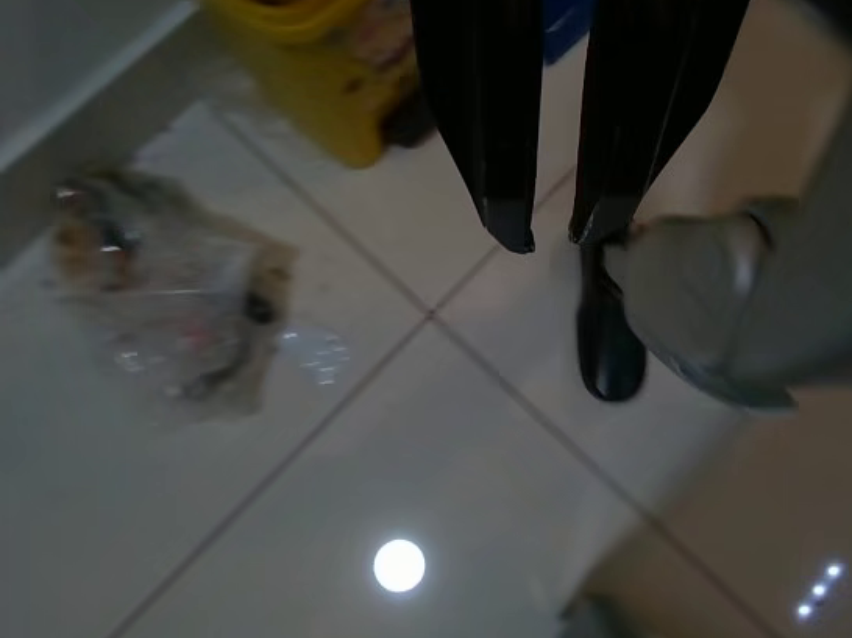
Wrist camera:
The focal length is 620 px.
### Determine the physical width of the crumpled plastic bag seen at column 173, row 303. Use inches.
8.5 inches.

### Tell which is farther away: the crumpled plastic bag seen at column 173, row 303 or the yellow bin seen at column 314, row 21.
The crumpled plastic bag.

